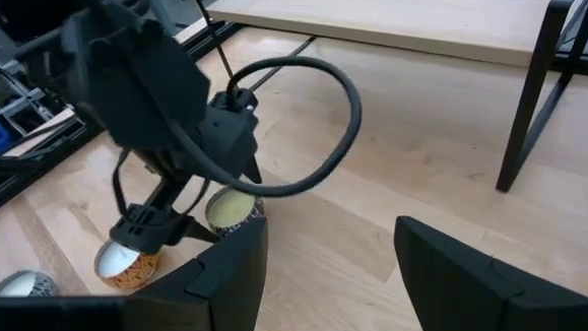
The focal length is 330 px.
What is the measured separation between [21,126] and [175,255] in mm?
2024

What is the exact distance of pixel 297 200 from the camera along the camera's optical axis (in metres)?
0.376

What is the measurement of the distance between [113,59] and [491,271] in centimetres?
17.9

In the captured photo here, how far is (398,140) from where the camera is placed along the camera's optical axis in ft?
1.304

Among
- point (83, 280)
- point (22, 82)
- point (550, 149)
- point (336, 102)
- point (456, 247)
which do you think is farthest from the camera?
point (22, 82)

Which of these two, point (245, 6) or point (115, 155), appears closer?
point (245, 6)

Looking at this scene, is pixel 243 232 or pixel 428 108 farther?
pixel 428 108

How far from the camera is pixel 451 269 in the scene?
0.233 ft

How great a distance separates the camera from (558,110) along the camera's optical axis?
0.361 m

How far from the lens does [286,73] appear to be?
1.874ft

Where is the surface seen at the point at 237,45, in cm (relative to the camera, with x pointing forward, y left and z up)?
(70.0, 12.0, 25.4)

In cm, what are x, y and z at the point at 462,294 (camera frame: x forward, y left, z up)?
(6.7, -3.5, -2.7)

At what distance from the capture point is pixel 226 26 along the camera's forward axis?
736 millimetres

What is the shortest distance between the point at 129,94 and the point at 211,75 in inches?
19.29

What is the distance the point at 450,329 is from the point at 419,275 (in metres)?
0.016

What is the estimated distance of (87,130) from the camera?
58.8cm

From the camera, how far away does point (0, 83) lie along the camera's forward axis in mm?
1717

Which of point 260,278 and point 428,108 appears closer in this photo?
point 260,278

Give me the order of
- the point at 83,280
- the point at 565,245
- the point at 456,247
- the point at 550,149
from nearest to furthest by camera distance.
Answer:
the point at 456,247 → the point at 565,245 → the point at 550,149 → the point at 83,280

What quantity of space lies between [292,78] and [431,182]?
30.2cm

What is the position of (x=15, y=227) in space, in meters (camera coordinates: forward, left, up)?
(0.478, 0.406, -0.091)

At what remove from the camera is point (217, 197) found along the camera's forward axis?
0.365 meters

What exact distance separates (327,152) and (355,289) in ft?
0.586
